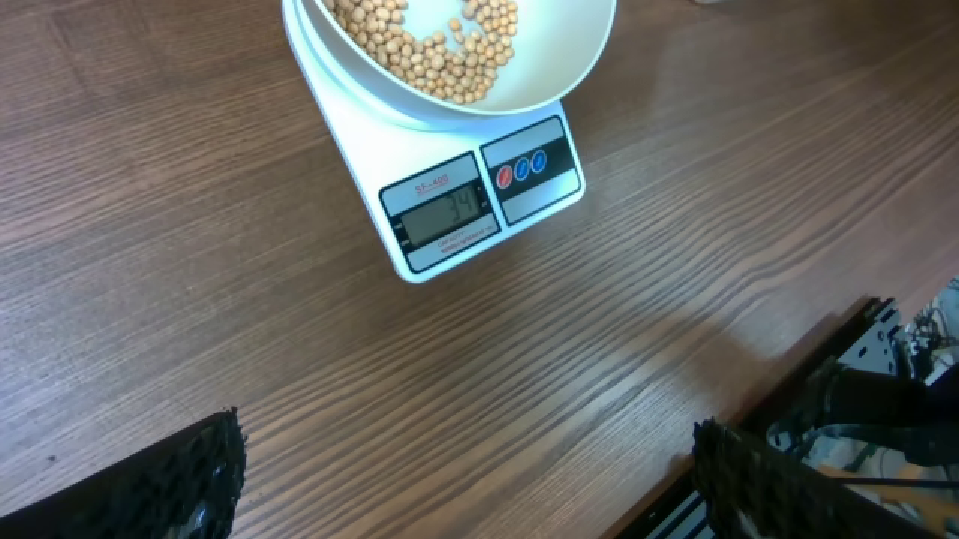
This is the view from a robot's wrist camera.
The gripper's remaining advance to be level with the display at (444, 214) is 0.21m.
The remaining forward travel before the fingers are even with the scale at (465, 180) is 0.23m.
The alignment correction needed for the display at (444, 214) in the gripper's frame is 0.02m left and 0.03m down.
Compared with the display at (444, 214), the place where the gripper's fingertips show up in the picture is lower.
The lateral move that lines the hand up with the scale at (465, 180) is 0.01m left.
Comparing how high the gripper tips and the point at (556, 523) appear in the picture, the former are higher.
